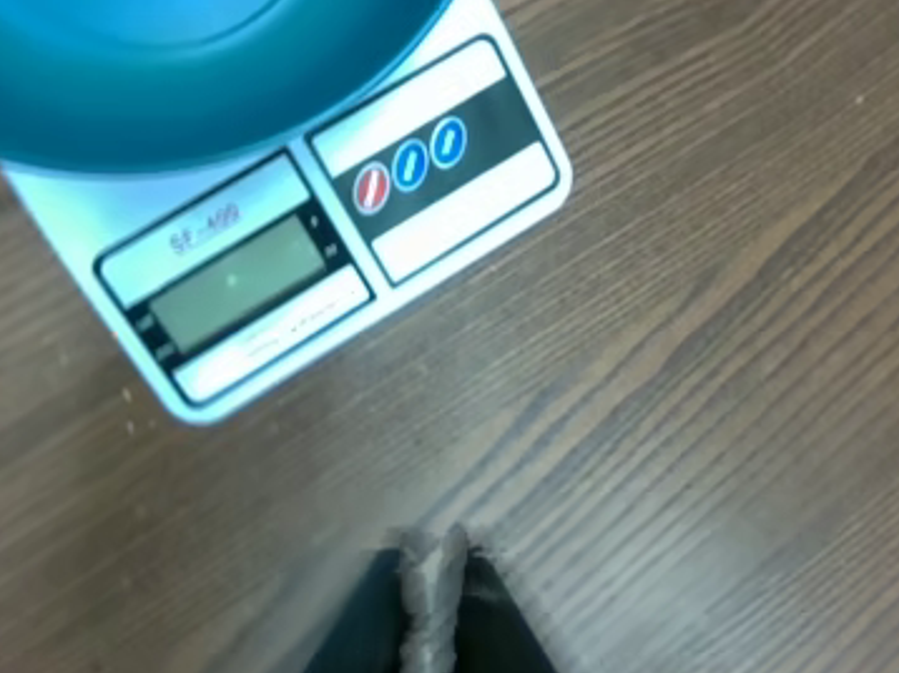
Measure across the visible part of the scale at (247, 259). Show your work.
Real span ≈ 15.1 cm
Opposite edges: (91, 303), (533, 93)
Apparent span = √((533 - 91)² + (303 - 93)²) = 489 px
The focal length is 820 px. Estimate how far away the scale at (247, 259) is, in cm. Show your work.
Distance from the camera = focal length · real span / apparent span = 820 · 15.1 / 489 = 25.3 cm
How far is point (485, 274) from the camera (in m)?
0.28
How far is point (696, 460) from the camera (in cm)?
30.7
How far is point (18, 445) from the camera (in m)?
0.26
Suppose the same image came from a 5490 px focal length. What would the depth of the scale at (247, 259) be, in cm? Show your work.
Distance from the camera = focal length · real span / apparent span = 5490 · 15.1 / 489 = 169.5 cm
